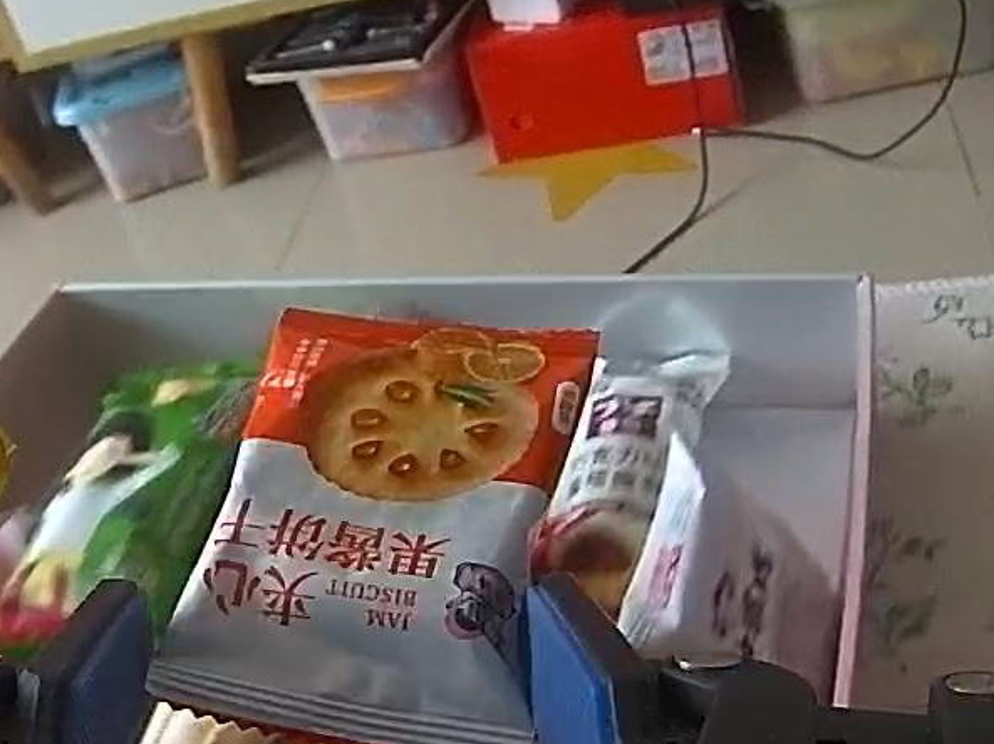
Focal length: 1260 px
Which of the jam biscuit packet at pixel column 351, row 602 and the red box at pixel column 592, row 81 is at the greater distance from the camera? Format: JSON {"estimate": "red box"}
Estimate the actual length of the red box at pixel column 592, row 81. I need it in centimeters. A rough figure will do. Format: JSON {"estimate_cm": 22}
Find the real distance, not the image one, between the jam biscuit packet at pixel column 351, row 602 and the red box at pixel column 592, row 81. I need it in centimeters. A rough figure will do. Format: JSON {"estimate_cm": 94}
